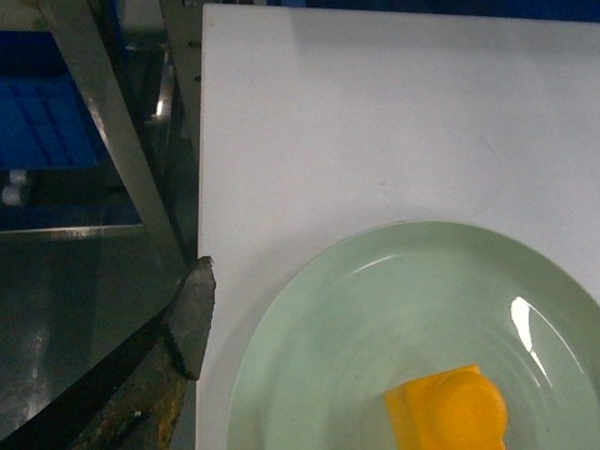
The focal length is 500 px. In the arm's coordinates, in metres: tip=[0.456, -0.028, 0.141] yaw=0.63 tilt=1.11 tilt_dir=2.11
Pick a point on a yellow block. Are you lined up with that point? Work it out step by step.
Yellow block: pixel (456, 434)
Spot straight below the gripper: (344, 420)
Offset right in the picture ≈ 0.031 m
Offset up in the picture ≈ -0.012 m
Picture right, in the arm's axes = (cos(yaw), sin(yaw)) = (cos(0.63), sin(0.63)) = (0.808, 0.589)
Picture up, in the arm's axes = (-sin(yaw), cos(yaw)) = (-0.589, 0.808)
Move = offset right · picture right + offset up · picture up = 0.031 · (0.808, 0.589) + (-0.012) · (-0.589, 0.808) = (0.032, 0.009) m
New position = tip + move = (0.456, -0.028) + (0.032, 0.009) = (0.488, -0.019) m
Distance to move = √(0.032² + 0.009²) = 0.033 m
Lined up (within 0.02 m)? 0.033 ≥ 0.02, so no
